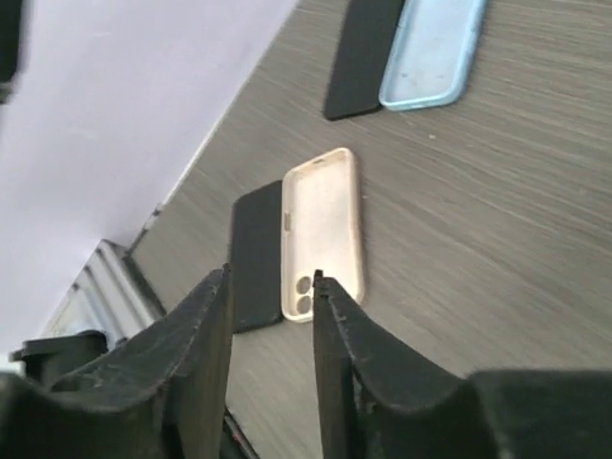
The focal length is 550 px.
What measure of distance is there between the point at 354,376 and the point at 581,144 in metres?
0.341

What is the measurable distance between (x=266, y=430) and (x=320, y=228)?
0.567 ft

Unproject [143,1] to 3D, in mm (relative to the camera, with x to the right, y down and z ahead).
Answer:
(-191, -267, 628)

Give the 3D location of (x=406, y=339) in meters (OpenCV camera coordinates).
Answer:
(0.070, 0.078, 0.390)

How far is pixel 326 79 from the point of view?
0.559 metres

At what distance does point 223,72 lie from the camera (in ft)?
2.369

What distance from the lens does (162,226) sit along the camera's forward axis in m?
0.657

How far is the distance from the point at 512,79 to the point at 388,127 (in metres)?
0.107

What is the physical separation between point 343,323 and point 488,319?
0.278 meters

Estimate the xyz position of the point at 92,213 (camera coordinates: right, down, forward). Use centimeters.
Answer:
(-28.2, -2.2, 71.0)

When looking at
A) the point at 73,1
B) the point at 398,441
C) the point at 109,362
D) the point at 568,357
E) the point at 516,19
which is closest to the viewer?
the point at 398,441

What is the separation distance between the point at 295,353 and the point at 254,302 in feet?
0.216

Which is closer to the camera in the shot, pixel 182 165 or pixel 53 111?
pixel 53 111

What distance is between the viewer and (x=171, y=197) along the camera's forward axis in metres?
0.668

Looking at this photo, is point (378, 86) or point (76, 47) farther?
point (76, 47)

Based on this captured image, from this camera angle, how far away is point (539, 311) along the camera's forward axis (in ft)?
1.114

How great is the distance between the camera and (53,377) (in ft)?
1.355

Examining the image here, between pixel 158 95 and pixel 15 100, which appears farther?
pixel 158 95

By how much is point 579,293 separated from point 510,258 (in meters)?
0.049

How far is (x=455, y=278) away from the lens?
15.11 inches

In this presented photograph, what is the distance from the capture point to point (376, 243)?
1.444 feet

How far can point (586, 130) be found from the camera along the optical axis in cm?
36.4

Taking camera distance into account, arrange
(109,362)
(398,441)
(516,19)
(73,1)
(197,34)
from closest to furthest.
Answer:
(398,441) < (109,362) < (516,19) < (73,1) < (197,34)
